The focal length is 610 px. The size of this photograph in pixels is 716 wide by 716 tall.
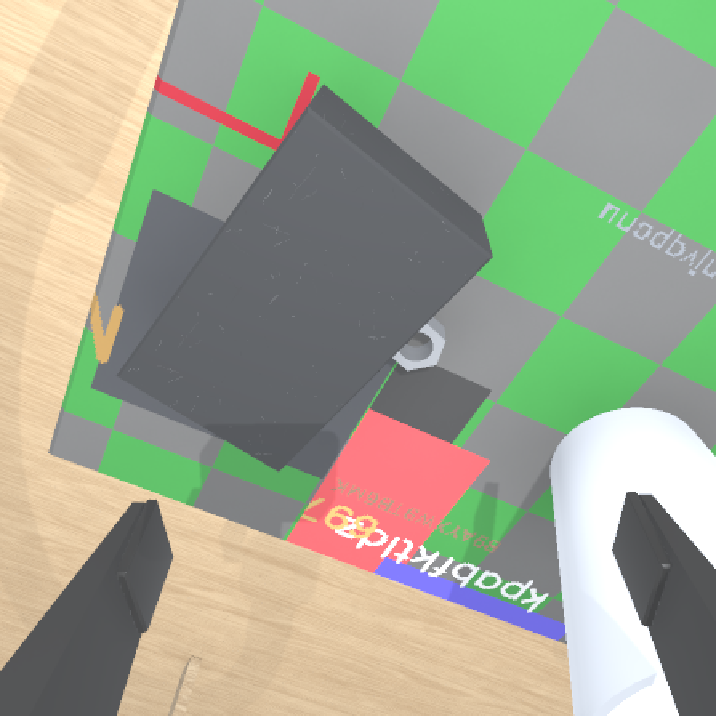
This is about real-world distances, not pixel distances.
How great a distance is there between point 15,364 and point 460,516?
1.293 metres

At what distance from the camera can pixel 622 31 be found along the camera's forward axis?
142mm

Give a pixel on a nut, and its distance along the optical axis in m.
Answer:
(423,351), 0.192 m

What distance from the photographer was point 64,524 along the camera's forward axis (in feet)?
5.101

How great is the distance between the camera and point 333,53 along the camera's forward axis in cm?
15.0

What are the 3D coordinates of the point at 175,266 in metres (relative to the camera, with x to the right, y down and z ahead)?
(-0.055, -0.028, 0.187)

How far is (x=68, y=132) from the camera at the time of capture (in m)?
1.015

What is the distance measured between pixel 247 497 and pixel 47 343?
3.856 ft

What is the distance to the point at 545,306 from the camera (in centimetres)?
18.5

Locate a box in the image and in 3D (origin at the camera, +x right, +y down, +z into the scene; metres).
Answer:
[309, 285], at (-0.012, -0.018, 0.153)

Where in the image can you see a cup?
[606,606]

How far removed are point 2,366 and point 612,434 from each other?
137.2 cm

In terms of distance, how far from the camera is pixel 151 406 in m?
0.218

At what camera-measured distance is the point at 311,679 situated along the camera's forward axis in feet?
6.095

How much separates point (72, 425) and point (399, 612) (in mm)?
1585

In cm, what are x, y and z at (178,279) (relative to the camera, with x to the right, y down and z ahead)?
(-5.5, -2.4, 18.9)

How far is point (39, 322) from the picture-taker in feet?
4.034
